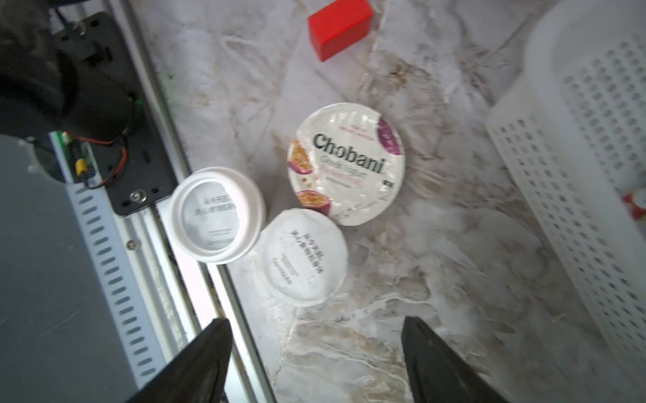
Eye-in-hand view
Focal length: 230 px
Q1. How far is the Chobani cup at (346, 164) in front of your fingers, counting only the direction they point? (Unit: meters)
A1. 0.122 m

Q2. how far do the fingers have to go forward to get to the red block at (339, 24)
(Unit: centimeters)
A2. 20.2 cm

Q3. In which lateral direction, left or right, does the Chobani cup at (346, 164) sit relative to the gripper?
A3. right

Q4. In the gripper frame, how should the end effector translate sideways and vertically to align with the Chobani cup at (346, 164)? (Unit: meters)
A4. right 0.023 m / up 0.028 m

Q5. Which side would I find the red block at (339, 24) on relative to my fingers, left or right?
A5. right

